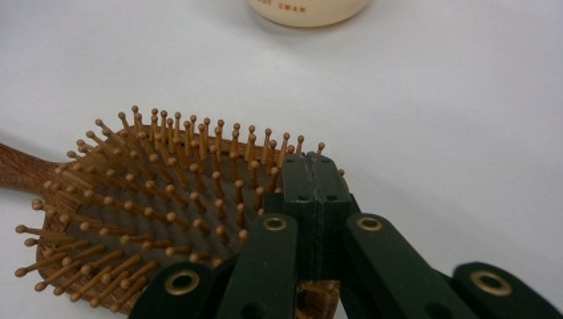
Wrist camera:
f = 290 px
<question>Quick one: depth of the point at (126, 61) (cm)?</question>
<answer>approximately 20.0 cm</answer>
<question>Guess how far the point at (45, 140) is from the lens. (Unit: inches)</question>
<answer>approximately 6.6 in</answer>
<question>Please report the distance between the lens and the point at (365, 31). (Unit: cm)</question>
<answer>approximately 20.3 cm</answer>
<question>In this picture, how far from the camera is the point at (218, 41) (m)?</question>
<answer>approximately 0.205 m</answer>
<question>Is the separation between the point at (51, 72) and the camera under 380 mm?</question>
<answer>yes</answer>
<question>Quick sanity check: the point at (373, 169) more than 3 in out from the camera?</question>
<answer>yes</answer>
